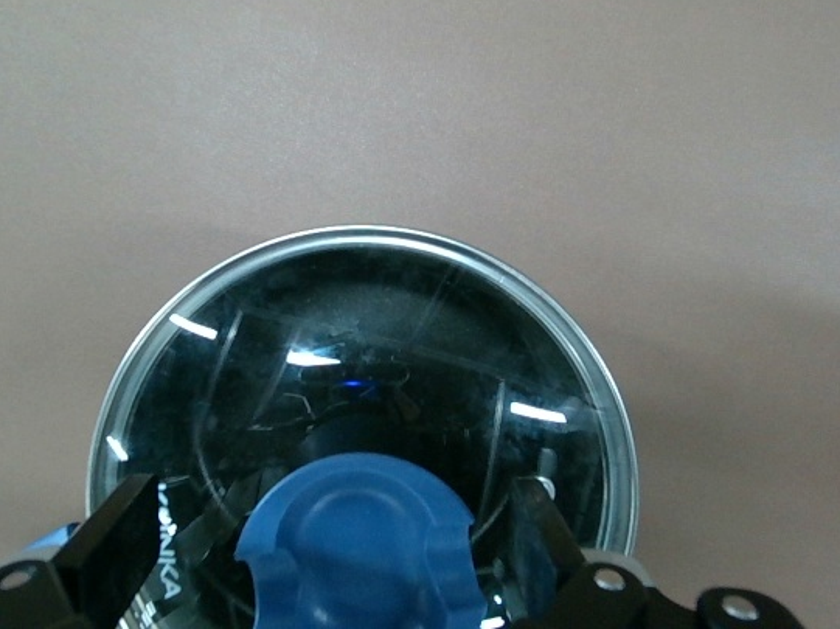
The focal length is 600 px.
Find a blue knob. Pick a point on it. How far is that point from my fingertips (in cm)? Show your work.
Where the fingertips would meet: pixel (336, 490), depth ≈ 16.4 cm
Blue knob: pixel (357, 544), depth ≈ 14.1 cm
Ahead = object depth - fingertip depth = 14.1 - 16.4 = -2.3 cm
Right of the fingertips ≈ 0.6 cm
Down from the fingertips ≈ 0.4 cm
Total distance = sqrt(ahead^2 + right^2 + down^2) = sqrt((-2.3)^2 + 0.6^2 + 0.4^2) = 2.4 cm
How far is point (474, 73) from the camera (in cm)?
26.8
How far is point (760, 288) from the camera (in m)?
0.273
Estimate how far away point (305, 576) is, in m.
0.137
